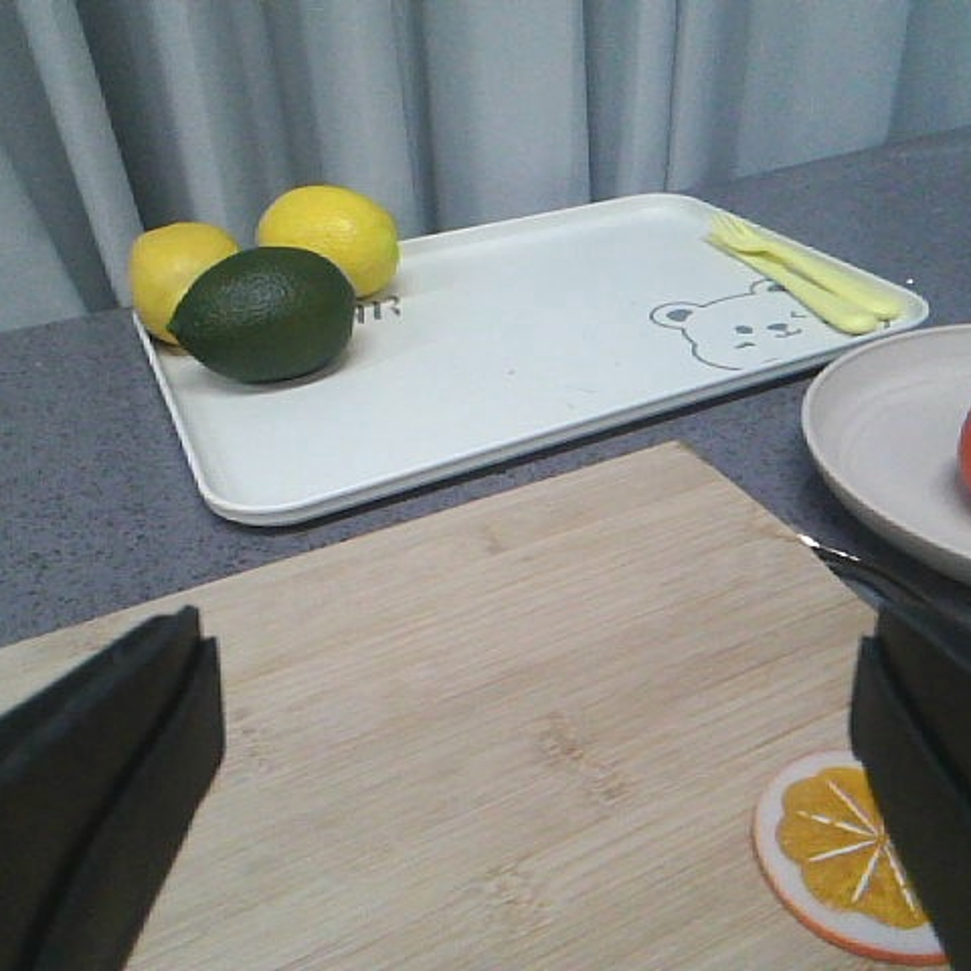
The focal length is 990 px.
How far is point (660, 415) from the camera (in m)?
0.460
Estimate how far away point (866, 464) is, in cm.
41.0
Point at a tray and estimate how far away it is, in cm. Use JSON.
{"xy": [549, 328], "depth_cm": 54.1}
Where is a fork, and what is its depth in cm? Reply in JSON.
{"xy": [733, 233], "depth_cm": 63.5}
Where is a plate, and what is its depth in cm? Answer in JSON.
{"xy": [887, 405], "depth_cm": 44.4}
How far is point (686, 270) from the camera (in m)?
0.609
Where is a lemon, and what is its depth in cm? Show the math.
Location: (334, 221)
Edges: (276, 201), (397, 264)
Apparent size = √((397 − 276)² + (264 − 201)²) = 136 px
Actual size ≈ 7.5 cm
Distance from the camera = focal length × actual size / apparent size = 990 × 7.5 / 136 = 54.6 cm
